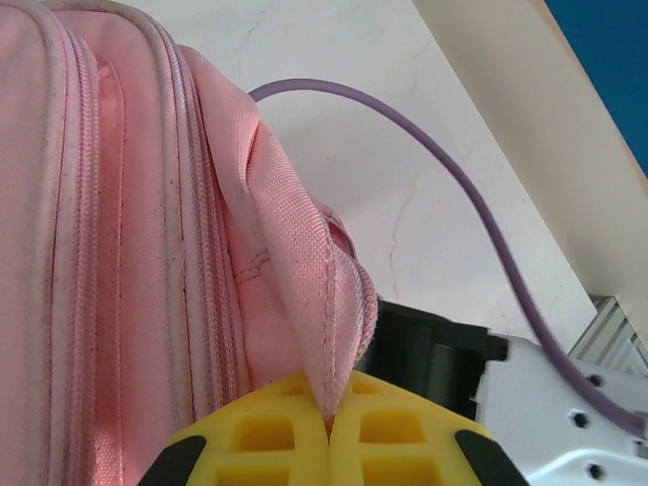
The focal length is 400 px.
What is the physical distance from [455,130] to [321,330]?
0.57 metres

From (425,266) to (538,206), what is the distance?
11.10 inches

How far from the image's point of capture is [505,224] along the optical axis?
580 millimetres

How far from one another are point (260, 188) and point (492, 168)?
579mm

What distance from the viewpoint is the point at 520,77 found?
591 mm

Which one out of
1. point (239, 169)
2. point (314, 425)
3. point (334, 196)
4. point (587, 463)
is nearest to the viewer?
point (314, 425)

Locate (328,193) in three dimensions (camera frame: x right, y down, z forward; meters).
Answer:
(0.005, -0.056, 0.459)

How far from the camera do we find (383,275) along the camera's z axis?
464mm

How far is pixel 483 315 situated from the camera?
0.52 metres

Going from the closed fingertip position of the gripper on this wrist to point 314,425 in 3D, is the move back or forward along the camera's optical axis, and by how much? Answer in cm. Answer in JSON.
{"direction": "back", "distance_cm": 2.7}

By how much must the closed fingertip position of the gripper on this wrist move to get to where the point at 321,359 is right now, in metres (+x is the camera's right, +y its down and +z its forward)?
(-0.002, -0.012, -0.017)

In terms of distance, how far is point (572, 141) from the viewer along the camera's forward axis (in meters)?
0.58

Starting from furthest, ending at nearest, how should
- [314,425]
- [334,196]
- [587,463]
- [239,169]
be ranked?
[334,196], [587,463], [239,169], [314,425]

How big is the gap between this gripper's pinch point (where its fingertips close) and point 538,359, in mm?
118

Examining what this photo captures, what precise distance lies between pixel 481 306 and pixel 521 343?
368 millimetres

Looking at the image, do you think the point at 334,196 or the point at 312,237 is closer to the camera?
the point at 312,237

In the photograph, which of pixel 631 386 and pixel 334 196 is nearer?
pixel 631 386

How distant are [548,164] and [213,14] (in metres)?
0.53

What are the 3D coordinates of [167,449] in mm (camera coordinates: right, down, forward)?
(-24, 32, 61)

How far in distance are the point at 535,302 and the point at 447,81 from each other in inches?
13.84

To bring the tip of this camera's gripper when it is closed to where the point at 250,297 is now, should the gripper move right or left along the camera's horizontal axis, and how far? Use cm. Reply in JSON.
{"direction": "left", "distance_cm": 2.2}

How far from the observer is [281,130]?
452 mm

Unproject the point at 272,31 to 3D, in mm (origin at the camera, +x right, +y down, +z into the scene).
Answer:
(-63, -256, 480)

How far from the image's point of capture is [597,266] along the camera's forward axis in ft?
2.10

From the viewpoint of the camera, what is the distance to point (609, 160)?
55.9 centimetres

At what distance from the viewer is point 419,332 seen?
18.8cm
